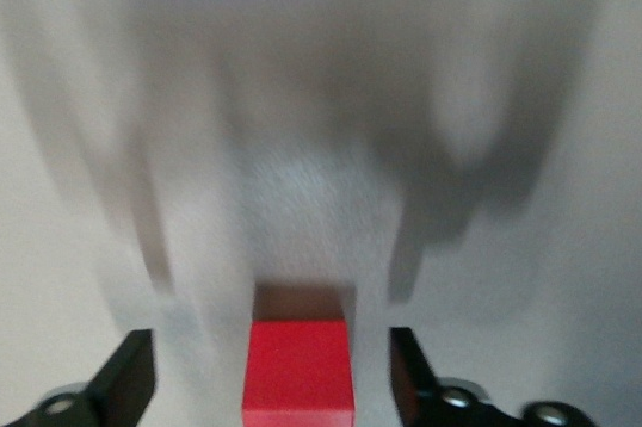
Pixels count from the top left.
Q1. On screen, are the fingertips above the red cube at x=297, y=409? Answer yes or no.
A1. yes

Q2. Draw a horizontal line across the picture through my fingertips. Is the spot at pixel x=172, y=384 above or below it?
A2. below

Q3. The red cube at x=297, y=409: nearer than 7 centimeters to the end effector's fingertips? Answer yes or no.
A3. yes

